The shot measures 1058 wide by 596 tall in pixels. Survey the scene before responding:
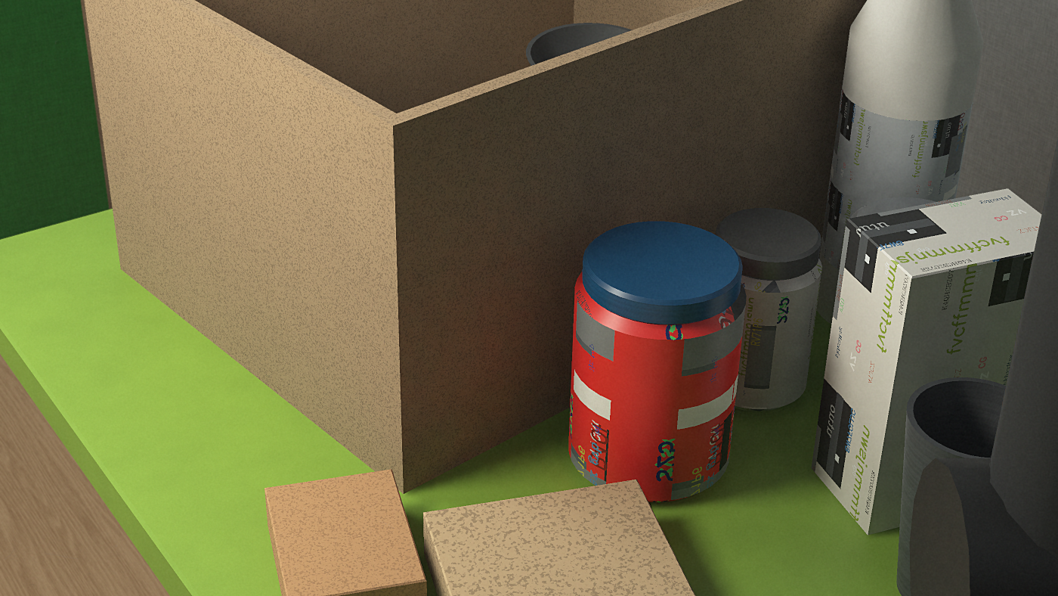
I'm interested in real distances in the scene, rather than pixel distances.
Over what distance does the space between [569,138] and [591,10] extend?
0.40 m

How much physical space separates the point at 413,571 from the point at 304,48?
426 mm

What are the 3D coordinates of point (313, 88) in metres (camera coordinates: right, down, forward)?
(-0.106, -0.103, 0.803)

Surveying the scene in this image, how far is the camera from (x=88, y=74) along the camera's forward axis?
2821 mm

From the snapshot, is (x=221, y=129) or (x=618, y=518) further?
(x=221, y=129)

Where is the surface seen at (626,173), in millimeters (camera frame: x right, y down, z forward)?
(53, -68, 893)

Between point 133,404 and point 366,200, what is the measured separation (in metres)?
0.23

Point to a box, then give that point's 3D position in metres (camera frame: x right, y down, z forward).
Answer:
(914,331), at (0.187, 0.016, 0.792)

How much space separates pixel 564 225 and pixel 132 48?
275 mm

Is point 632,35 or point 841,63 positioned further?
point 841,63

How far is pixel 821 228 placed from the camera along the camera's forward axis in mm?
1051

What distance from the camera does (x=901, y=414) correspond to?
819 mm

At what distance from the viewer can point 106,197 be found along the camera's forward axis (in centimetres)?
295.3

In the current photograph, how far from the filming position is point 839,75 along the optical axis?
992 millimetres

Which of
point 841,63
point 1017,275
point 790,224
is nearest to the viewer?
point 1017,275

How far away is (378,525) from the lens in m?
0.82

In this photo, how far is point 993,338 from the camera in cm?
81.5

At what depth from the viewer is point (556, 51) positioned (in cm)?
107.6
